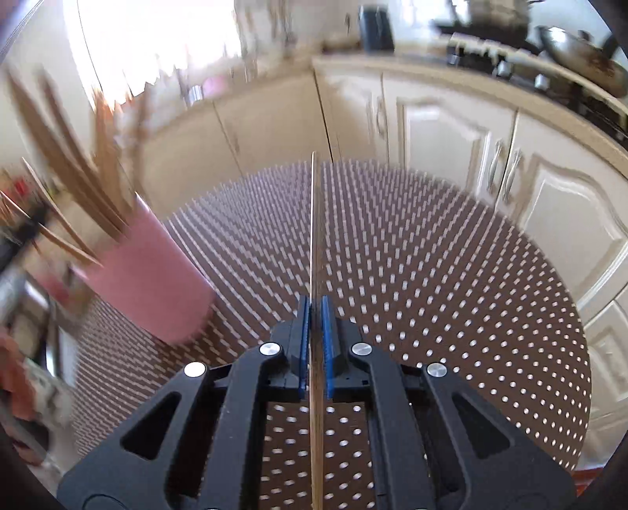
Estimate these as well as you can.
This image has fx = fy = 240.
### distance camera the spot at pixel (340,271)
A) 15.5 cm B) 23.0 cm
B) 23.0 cm

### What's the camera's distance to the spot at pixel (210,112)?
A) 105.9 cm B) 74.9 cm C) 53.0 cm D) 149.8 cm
B) 74.9 cm

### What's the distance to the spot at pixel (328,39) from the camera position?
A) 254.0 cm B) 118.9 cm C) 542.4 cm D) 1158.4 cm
B) 118.9 cm

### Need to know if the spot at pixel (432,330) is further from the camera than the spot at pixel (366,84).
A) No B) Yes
A) No

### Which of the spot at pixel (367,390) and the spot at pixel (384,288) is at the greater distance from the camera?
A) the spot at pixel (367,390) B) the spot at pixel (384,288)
B) the spot at pixel (384,288)

